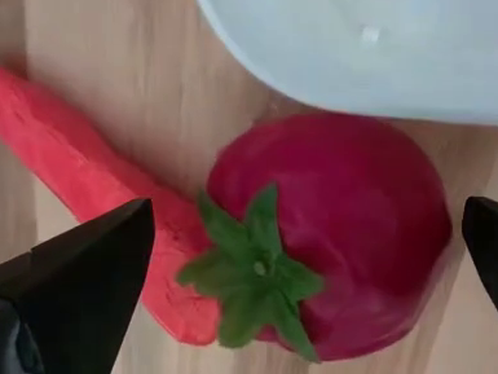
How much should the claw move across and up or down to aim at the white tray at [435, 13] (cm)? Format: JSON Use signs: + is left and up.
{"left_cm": -3.9, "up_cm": 5.0}
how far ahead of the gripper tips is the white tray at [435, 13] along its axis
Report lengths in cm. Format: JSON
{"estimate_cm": 3.3}
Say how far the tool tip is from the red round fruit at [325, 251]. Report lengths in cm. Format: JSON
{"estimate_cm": 2.0}
